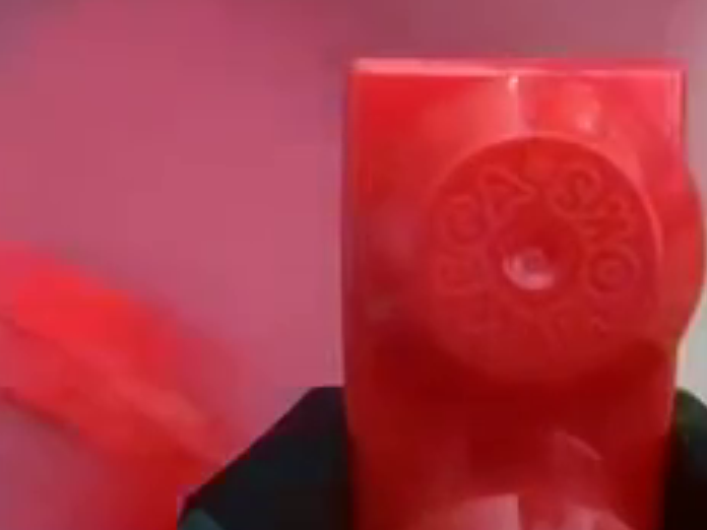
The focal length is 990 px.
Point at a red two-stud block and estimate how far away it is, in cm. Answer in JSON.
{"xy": [525, 220], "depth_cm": 7.7}
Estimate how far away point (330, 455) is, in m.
0.085
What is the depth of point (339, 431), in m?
0.091
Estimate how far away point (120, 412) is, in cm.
28.0
